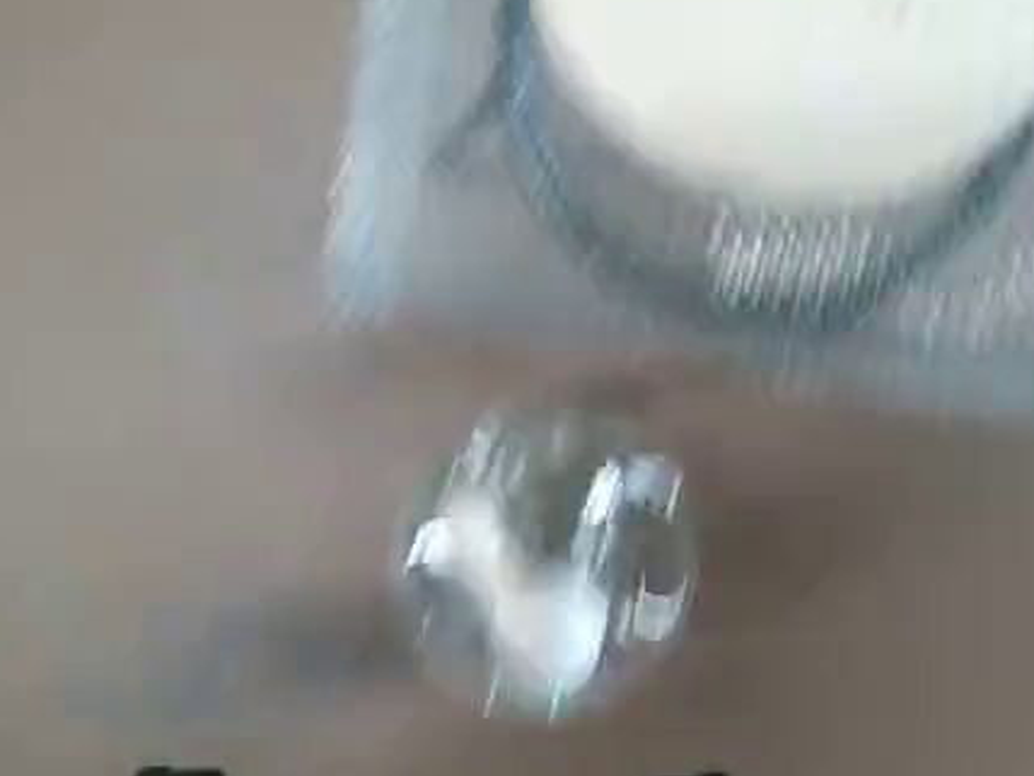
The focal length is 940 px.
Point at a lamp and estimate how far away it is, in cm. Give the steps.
Location: (549, 554)
Endpoints: (549, 409), (549, 719)
Size in pixels = 719 − 409 = 310 px
Actual size ≈ 9.6 cm
Distance = focal length × actual size / size in pixels = 940 × 9.6 / 310 = 29.1 cm
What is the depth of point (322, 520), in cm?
28.2
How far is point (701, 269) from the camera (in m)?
0.140
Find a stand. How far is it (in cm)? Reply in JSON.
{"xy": [781, 172], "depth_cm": 13.5}
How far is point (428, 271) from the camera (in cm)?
14.1
